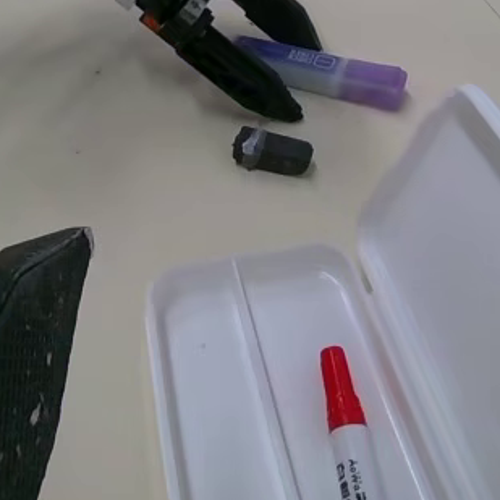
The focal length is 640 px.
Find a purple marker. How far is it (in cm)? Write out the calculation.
Pixel: (309, 70)
Edges: (314, 93), (322, 54)
Apparent size = √((322 − 314)² + (93 − 54)²) = 40 px
Real size ≈ 2.3 cm
Depth = focal length × real size ÷ apparent size = 640 × 2.3 ÷ 40 = 36.8 cm
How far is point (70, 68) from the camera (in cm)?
38.1
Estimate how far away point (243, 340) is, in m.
0.254
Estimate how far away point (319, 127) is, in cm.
35.0
